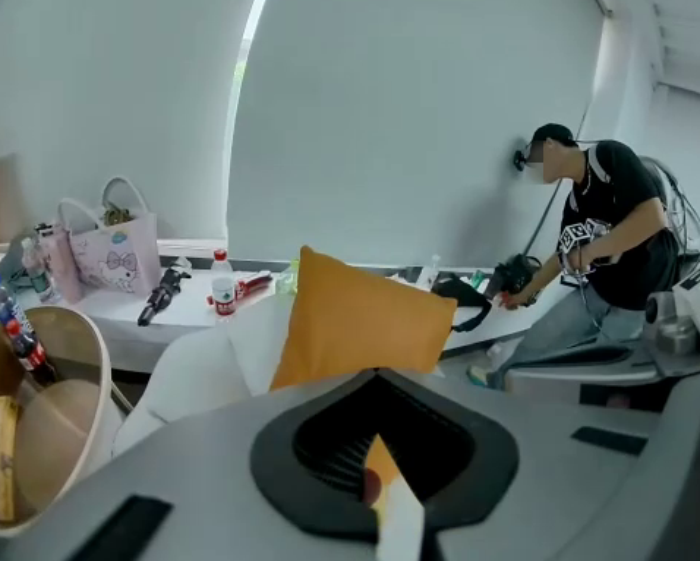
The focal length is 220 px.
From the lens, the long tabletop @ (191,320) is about 23 in away.
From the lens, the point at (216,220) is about 28 in away.
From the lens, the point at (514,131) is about 28 in away.
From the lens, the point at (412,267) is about 39 in away.
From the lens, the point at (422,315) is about 18 in away.
